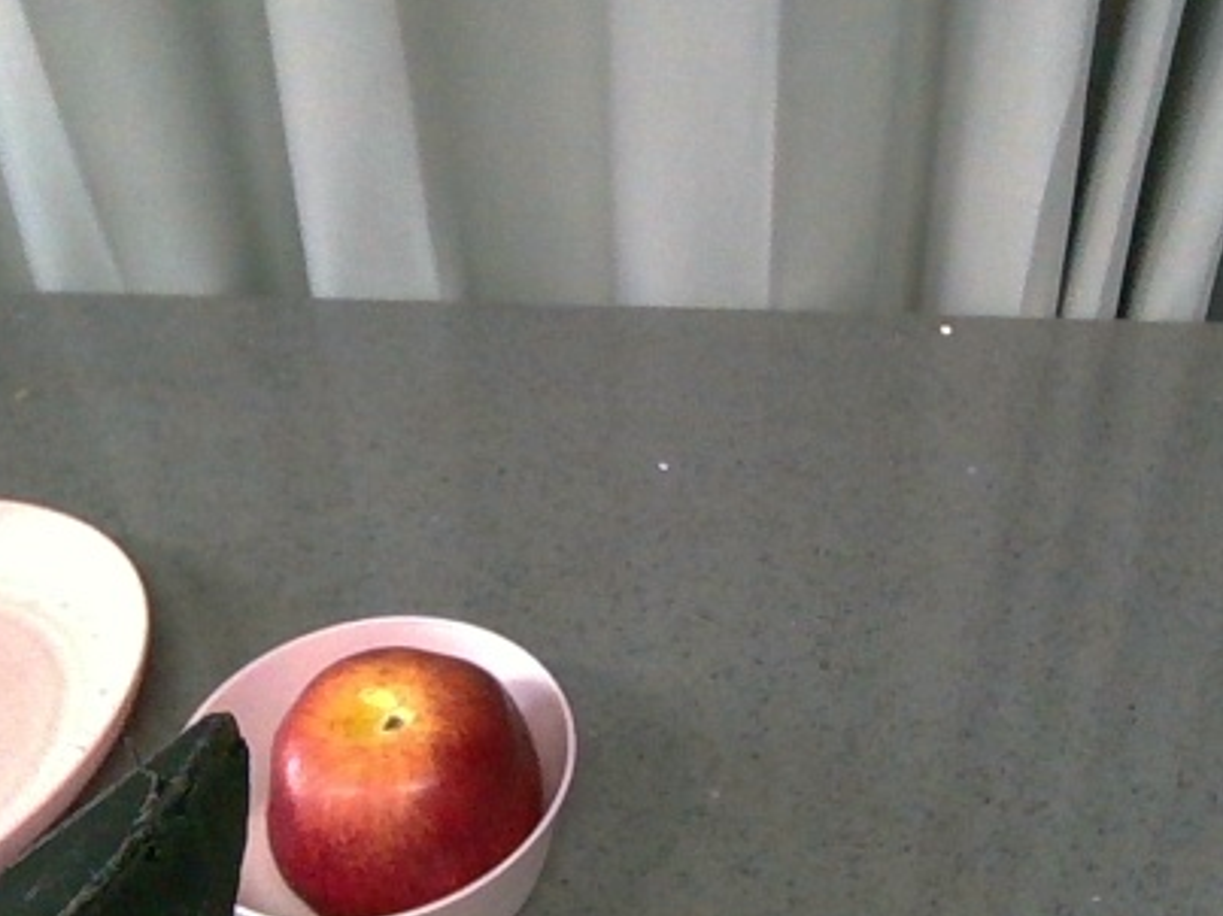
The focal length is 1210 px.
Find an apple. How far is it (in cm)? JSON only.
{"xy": [408, 790], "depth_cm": 33.7}
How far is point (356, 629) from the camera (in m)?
0.43
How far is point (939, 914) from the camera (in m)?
0.37
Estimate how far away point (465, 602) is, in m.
0.50
